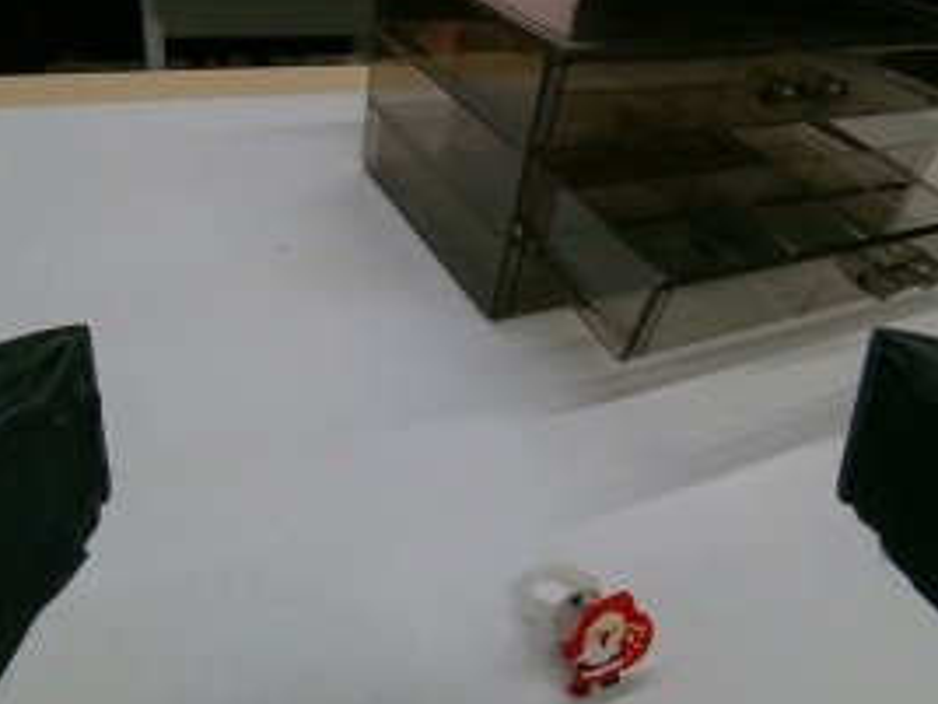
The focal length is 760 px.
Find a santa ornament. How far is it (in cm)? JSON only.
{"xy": [600, 628], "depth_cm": 17.6}
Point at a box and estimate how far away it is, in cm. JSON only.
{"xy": [666, 155], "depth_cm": 28.0}
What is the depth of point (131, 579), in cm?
19.3
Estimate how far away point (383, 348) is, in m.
0.275
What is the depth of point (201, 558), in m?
0.200
